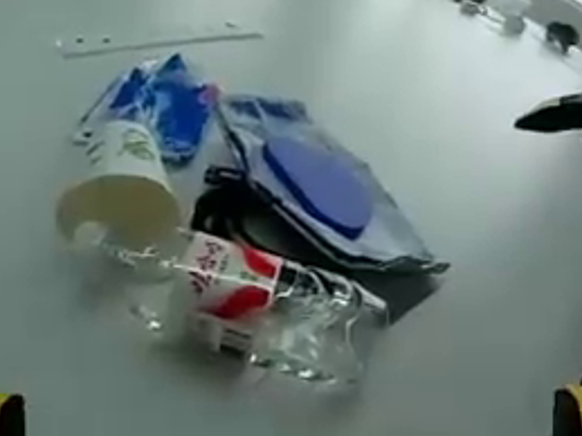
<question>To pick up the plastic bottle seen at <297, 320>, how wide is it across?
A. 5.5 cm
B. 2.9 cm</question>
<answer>A. 5.5 cm</answer>
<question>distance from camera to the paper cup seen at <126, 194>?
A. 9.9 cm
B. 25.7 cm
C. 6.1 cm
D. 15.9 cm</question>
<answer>B. 25.7 cm</answer>
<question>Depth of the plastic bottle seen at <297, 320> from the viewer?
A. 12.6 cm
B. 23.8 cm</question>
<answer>B. 23.8 cm</answer>
